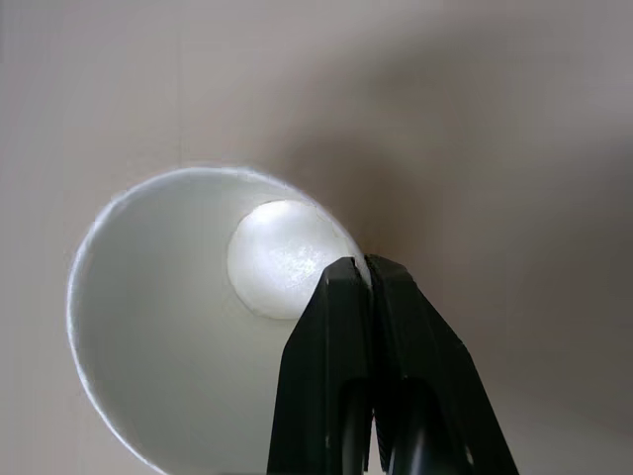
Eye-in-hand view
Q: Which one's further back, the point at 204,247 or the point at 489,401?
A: the point at 204,247
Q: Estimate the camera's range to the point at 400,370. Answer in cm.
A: 6.1 cm
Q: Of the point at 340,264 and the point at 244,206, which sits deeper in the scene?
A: the point at 244,206
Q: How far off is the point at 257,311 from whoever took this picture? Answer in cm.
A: 14.6 cm
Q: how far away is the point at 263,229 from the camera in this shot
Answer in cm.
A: 13.8 cm
